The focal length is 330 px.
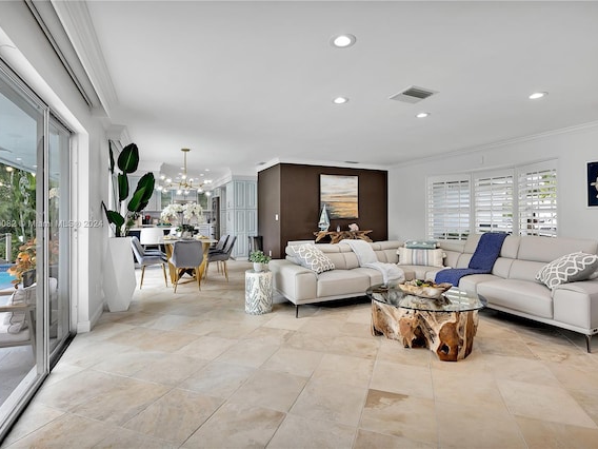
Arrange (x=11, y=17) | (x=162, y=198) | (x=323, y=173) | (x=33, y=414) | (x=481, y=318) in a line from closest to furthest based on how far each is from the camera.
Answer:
(x=11, y=17)
(x=33, y=414)
(x=481, y=318)
(x=323, y=173)
(x=162, y=198)

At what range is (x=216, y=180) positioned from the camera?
11199 millimetres

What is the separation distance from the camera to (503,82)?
10.1ft

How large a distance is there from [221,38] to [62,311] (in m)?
2.85

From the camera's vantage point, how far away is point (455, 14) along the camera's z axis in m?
2.05

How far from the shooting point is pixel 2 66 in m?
1.86

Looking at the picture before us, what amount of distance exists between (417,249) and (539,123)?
2383mm

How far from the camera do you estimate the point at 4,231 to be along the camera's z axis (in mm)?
1909

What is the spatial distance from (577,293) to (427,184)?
168 inches

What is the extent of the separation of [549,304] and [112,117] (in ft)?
17.5

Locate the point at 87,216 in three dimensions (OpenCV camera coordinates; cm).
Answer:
(-220, -8, 345)

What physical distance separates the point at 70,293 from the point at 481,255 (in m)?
5.02

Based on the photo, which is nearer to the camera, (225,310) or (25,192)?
(25,192)

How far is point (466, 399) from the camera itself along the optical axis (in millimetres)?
2125

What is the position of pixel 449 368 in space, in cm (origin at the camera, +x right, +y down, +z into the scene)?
(120, 114, 258)

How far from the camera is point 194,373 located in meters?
2.51

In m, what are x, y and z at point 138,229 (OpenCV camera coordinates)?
(-3.78, 0.11, 7.77)

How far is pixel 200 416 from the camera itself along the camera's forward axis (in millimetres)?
1968

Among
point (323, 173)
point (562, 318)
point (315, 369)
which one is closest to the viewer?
point (315, 369)

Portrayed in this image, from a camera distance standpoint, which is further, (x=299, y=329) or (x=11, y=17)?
(x=299, y=329)

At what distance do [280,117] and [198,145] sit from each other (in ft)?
7.84

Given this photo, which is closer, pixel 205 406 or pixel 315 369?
pixel 205 406

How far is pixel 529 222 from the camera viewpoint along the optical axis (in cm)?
520
